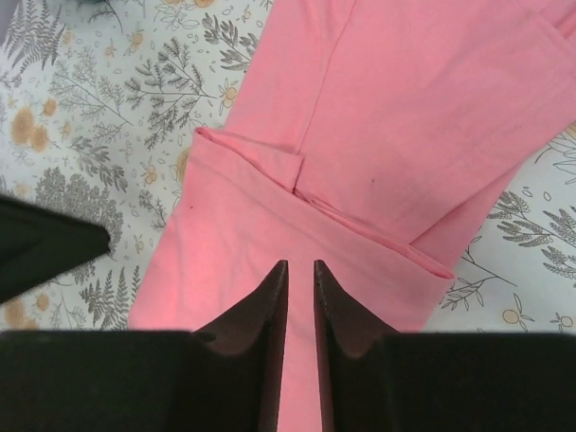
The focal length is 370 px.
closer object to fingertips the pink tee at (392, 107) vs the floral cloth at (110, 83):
the pink tee
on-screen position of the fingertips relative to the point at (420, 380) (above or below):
above
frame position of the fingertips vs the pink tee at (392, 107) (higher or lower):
lower
